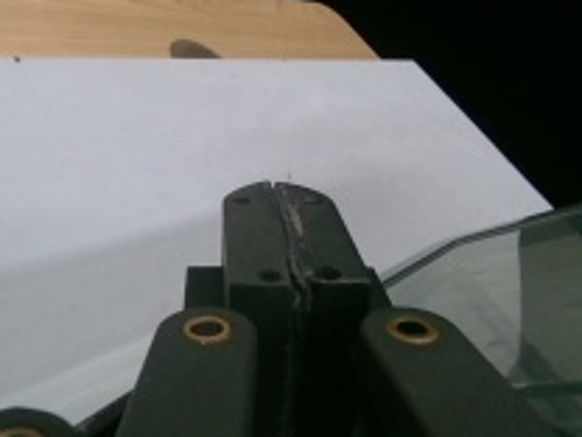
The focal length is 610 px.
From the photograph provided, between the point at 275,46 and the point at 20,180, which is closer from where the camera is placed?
the point at 20,180

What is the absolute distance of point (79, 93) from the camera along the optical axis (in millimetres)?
264

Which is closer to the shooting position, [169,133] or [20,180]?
[20,180]

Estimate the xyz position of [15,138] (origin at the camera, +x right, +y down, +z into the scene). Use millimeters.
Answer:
(-107, -31, 224)

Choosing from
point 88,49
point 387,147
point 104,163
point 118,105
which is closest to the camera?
point 104,163

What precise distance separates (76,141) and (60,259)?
6.3 centimetres

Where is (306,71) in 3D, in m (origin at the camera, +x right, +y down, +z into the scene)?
(0.009, -0.100, 0.422)

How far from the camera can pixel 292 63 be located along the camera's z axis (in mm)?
417

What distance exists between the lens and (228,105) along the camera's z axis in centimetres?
33.4

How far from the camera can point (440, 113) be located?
1.692 feet

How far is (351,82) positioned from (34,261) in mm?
310

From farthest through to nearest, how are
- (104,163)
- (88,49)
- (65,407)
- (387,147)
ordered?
(387,147) → (88,49) → (104,163) → (65,407)

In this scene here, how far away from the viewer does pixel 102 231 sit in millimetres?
222

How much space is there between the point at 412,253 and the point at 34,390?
9.21 inches

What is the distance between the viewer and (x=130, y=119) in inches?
10.85

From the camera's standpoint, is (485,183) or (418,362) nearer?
(418,362)

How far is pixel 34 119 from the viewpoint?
0.779ft

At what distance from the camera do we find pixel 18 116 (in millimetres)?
232

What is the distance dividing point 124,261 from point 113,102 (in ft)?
0.301

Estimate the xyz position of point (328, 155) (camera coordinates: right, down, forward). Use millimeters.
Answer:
(21, -37, 365)

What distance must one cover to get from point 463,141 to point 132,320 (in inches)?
14.49

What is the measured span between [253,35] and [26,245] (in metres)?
0.309

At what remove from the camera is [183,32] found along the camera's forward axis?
0.403 metres
